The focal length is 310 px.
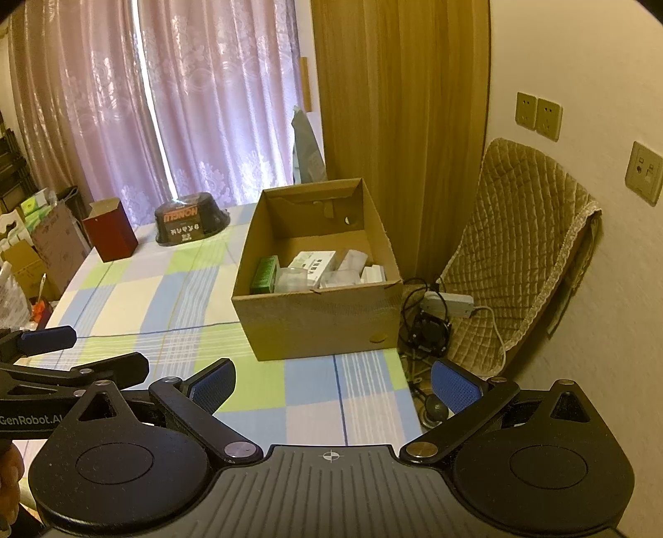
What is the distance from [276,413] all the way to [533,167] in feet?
2.330

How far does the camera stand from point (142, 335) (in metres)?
0.497

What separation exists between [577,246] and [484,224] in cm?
34.0

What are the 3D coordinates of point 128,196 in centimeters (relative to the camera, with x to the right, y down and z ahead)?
(-119.9, -53.4, 149.6)

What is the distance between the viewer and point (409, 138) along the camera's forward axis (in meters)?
0.776

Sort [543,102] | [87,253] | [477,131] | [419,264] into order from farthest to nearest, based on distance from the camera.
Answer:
[87,253], [419,264], [477,131], [543,102]

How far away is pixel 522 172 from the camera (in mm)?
602

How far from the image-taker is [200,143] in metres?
1.432

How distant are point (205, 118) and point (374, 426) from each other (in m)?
1.614

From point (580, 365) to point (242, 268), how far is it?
0.736 metres

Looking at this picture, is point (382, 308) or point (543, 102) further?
point (543, 102)

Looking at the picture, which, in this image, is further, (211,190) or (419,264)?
(211,190)

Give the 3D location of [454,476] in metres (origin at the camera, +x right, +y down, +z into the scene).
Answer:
(0.024, 0.036, 0.048)

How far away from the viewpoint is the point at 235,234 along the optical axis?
72.3 cm

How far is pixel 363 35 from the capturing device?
0.575m

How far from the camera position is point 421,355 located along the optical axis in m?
0.803

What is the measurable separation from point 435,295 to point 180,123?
4.879 feet

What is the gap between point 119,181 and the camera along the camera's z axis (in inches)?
56.04

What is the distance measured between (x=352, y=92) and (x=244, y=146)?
0.984 meters

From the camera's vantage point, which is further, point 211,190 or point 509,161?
point 211,190

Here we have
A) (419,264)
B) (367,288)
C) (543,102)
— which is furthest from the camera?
(419,264)

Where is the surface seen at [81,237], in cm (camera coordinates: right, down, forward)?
(-139.0, -27.4, 129.6)

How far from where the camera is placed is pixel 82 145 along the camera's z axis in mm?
1209
